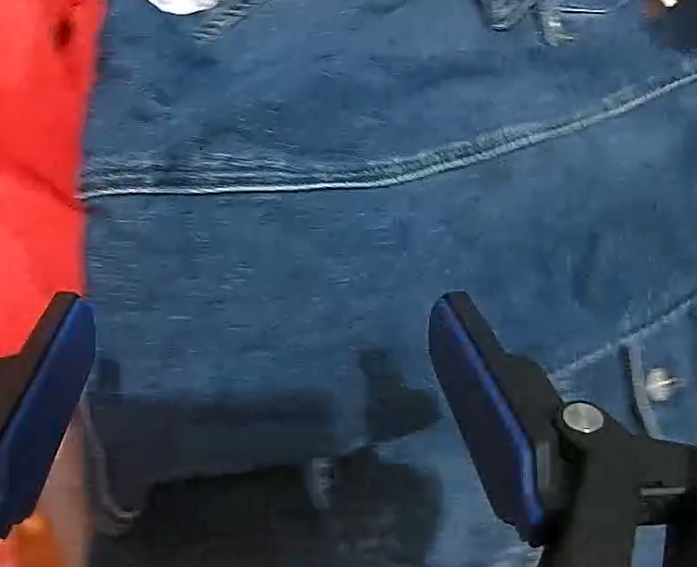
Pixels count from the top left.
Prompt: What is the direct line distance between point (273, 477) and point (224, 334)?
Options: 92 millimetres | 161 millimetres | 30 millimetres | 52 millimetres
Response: 52 millimetres

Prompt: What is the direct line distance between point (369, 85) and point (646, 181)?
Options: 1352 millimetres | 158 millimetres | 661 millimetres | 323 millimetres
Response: 158 millimetres

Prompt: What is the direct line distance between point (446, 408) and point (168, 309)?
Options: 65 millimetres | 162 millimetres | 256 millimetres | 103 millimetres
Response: 103 millimetres

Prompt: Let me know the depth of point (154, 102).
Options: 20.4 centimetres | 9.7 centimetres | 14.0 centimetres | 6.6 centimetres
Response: 20.4 centimetres

